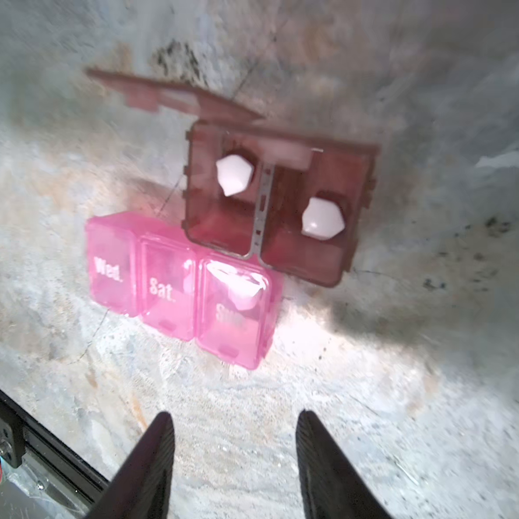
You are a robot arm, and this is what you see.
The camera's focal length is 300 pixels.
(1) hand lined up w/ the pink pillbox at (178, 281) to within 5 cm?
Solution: Yes.
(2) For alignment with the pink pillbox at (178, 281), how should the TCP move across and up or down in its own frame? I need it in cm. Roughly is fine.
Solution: Left: 2 cm; up: 3 cm.
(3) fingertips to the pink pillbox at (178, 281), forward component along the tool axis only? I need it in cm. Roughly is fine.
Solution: About 4 cm.
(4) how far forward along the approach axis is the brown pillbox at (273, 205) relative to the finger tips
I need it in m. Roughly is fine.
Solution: About 0.03 m.
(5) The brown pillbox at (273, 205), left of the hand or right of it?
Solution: Right.
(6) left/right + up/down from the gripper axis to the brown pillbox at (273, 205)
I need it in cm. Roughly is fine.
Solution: Right: 1 cm; up: 6 cm.
